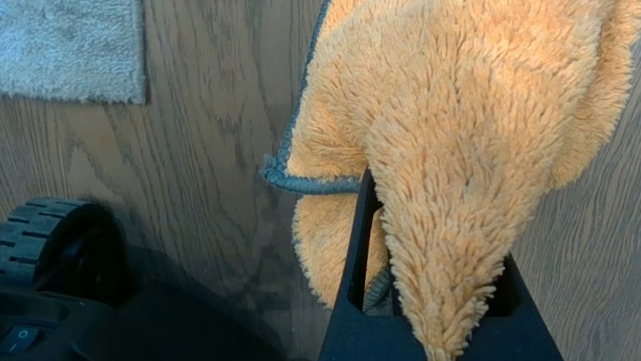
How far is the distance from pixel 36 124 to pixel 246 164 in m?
0.220

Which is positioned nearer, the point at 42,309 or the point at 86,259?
the point at 42,309

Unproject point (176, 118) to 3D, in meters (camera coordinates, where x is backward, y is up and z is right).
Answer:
(-0.494, 0.063, -0.142)

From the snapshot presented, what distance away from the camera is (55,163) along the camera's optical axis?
540 millimetres

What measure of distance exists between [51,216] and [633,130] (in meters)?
0.553

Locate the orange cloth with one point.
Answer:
(466, 63)

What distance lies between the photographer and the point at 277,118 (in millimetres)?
475

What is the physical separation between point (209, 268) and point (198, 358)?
11.8 cm

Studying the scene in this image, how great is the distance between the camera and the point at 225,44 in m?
0.454

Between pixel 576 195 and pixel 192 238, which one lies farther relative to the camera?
pixel 192 238

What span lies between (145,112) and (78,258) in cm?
15.8

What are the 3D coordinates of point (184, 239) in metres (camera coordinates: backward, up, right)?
(-0.554, -0.065, -0.151)

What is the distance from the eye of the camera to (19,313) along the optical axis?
41.7 cm

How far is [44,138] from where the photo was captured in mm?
530

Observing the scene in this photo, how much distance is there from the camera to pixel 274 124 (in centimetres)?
47.8

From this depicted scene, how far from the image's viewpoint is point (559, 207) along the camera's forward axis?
463 millimetres

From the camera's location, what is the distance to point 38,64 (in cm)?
46.4
